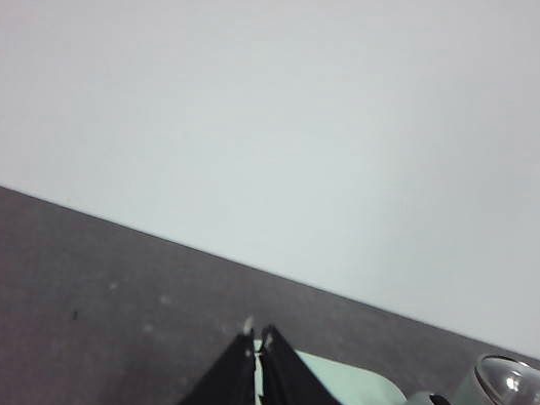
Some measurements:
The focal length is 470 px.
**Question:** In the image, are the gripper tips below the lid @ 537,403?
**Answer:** no

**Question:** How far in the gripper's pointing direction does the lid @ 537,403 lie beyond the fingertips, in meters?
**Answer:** approximately 0.222 m

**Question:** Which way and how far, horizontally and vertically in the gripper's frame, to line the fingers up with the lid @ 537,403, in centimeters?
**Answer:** 24.0 cm right / 21.2 cm down

